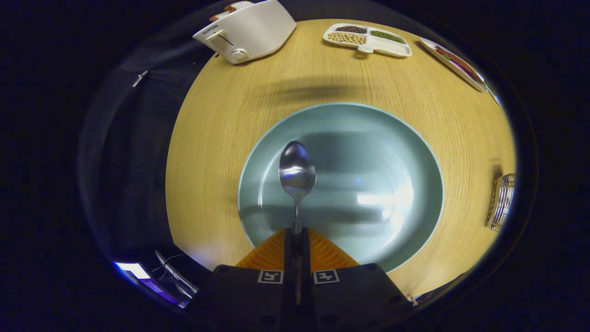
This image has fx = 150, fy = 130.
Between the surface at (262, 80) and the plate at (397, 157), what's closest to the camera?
The plate at (397, 157)

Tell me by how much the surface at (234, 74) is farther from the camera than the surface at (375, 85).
3 inches

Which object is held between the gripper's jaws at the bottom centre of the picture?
The object held between the jaws is a metal spoon.

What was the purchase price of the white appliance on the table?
The purchase price of the appliance cannot be determined from the photo.

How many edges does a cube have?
Twelve edges

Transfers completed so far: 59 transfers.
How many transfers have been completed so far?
A total of 59 transfers have been completed so far.

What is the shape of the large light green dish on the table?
The large light green dish is round.

